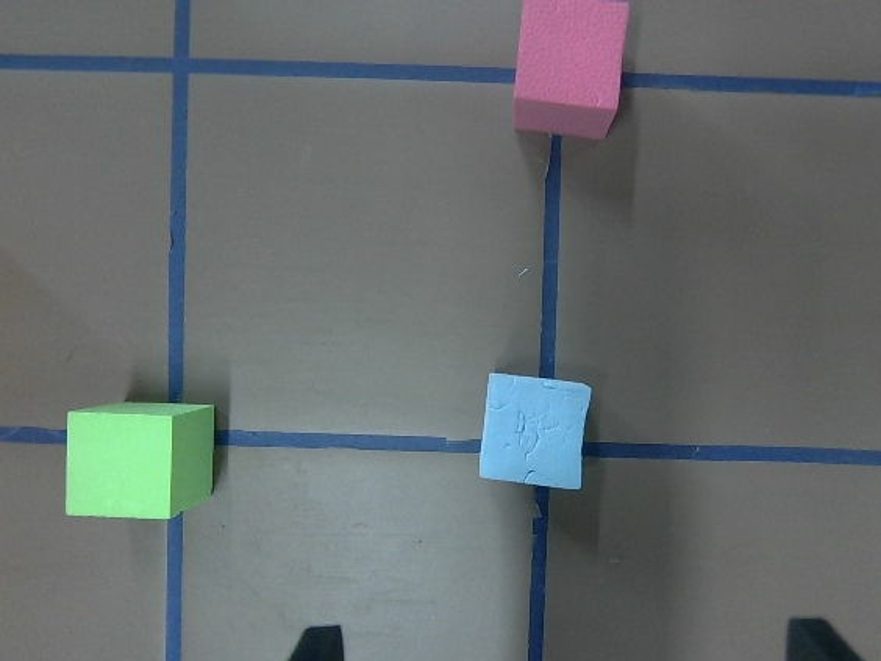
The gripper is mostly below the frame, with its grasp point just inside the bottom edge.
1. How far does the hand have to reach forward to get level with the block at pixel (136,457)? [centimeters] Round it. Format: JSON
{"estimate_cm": 25}
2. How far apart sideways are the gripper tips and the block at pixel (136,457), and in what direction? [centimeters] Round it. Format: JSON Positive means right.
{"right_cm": -22}
